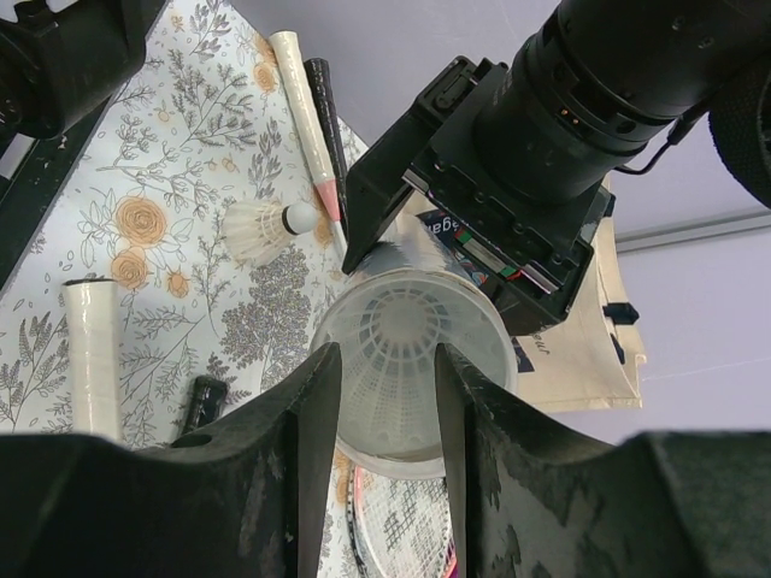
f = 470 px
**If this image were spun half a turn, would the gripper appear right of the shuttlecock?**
no

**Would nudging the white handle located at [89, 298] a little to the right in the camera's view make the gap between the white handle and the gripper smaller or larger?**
smaller

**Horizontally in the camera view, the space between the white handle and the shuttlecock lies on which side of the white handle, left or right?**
right

